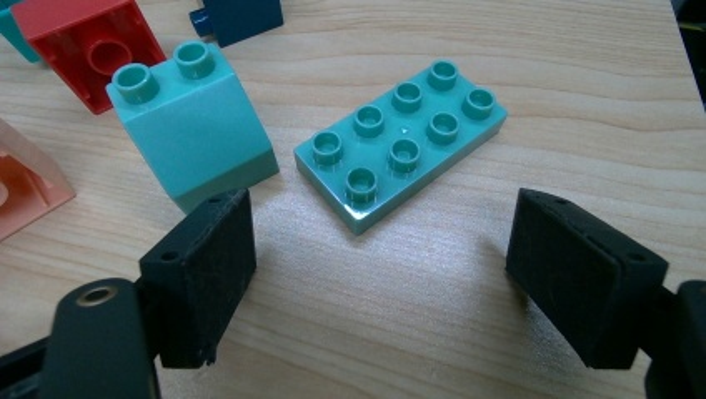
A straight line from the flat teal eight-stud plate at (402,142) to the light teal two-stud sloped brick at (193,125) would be 0.057 m long.
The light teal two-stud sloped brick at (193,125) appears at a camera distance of 0.096 m.
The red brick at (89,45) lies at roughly 0.112 m from the camera.
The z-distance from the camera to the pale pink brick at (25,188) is 0.104 m.
